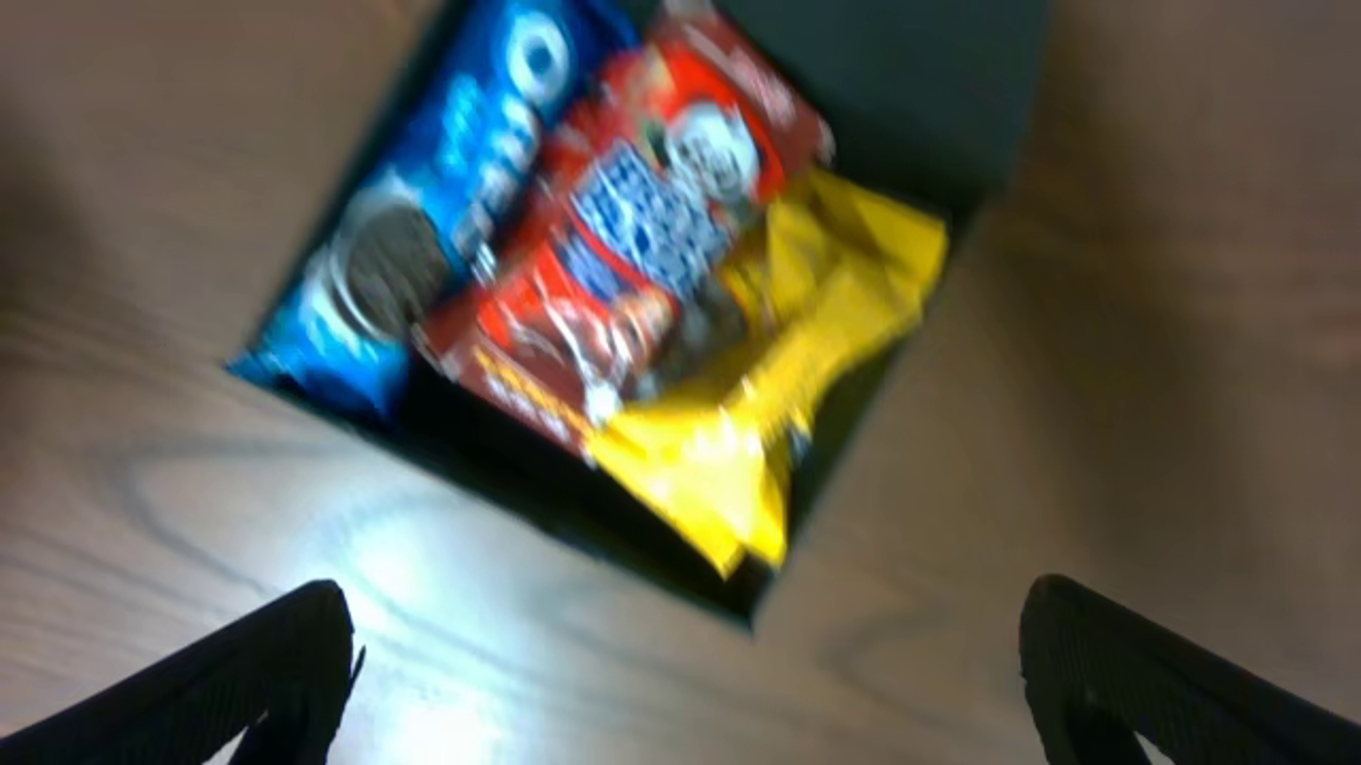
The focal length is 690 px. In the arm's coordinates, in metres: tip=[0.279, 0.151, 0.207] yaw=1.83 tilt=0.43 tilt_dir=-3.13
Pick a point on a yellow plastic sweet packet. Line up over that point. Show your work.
Yellow plastic sweet packet: pixel (692, 447)
Where the gripper would land: (631, 485)
Gap right in the image ≈ 0.018 m
Gap up in the image ≈ 0.013 m
Image right, in the arm's axes = (cos(yaw), sin(yaw)) = (cos(1.83), sin(1.83)) = (-0.256, 0.967)
Image up, in the arm's axes = (-sin(yaw), cos(yaw)) = (-0.967, -0.256)
Move = gap right × image right + gap up × image up = 0.018 × (-0.256, 0.967) + 0.013 × (-0.967, -0.256) = (-0.017, 0.014) m
Goal = tip + move = (0.279, 0.151) + (-0.017, 0.014) = (0.262, 0.165) m
Distance to move = √((-0.017)² + 0.014²) = 0.022 m
Already lined up (within 0.02 m)? 0.022 ≥ 0.02, so no
